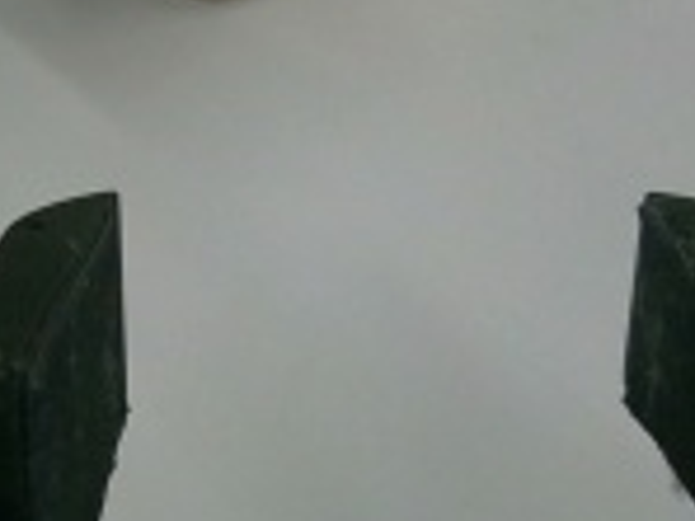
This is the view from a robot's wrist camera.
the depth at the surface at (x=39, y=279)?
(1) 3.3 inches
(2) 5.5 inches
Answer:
(1)
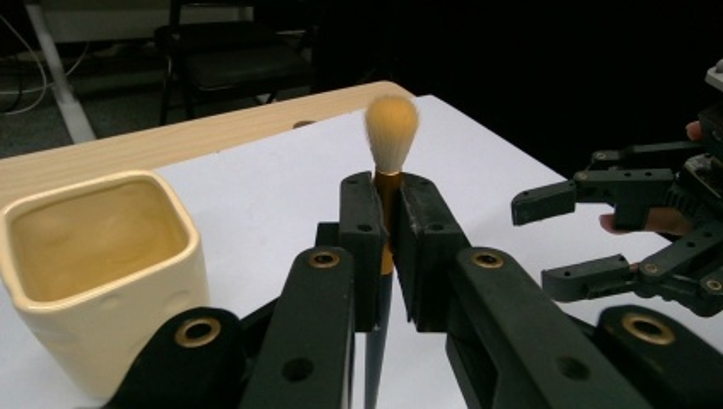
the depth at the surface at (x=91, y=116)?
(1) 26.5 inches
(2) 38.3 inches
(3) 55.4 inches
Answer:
(3)
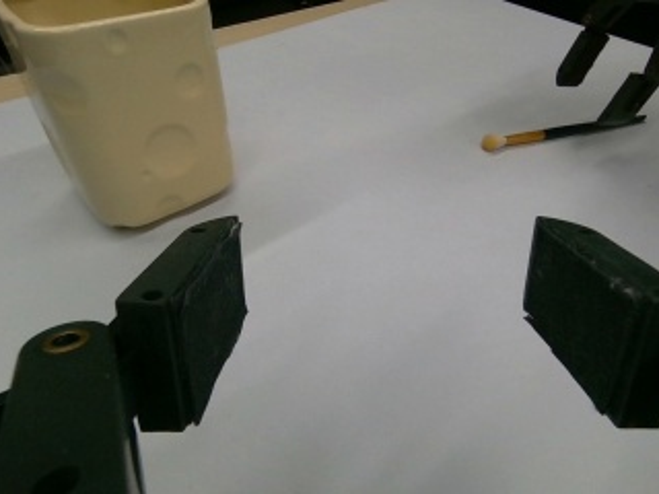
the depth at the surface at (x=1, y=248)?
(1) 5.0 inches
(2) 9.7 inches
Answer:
(2)
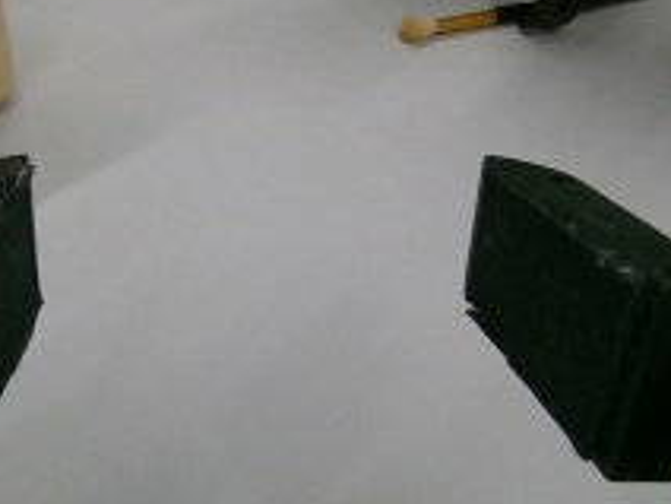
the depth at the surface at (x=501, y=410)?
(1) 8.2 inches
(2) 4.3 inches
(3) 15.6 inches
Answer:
(1)
